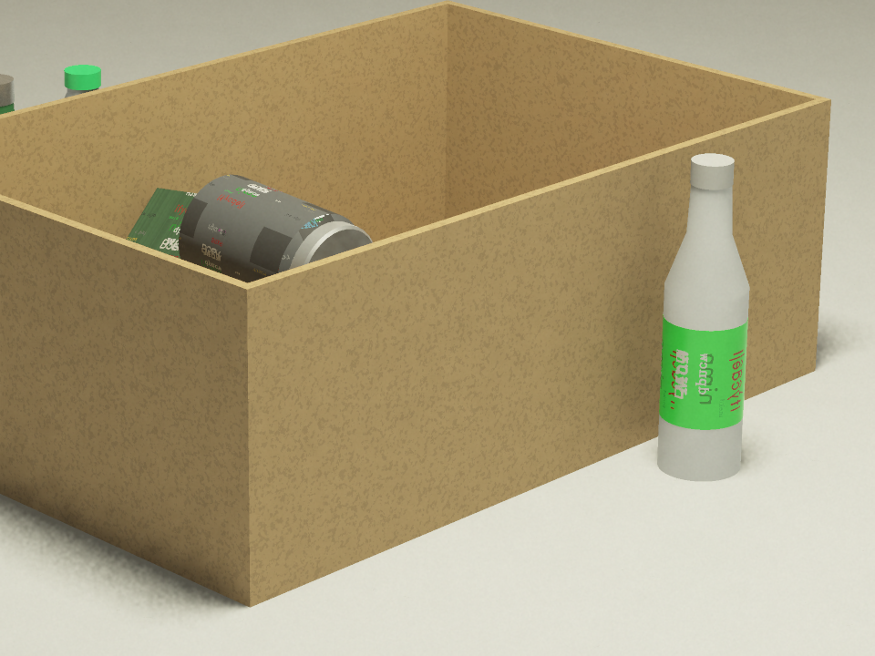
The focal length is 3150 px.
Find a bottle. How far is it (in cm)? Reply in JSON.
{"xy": [705, 336], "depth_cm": 221.0}
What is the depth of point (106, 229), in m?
2.408
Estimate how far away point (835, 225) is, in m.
2.784
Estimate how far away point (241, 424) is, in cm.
200.7
